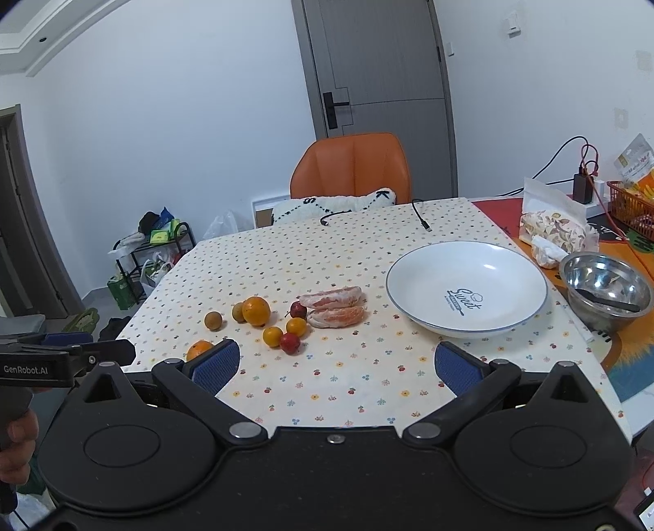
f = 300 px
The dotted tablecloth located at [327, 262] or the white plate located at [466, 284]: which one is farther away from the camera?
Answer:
the dotted tablecloth
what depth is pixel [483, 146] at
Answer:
1.41 metres
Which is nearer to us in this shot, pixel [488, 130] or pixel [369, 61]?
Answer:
pixel [488, 130]
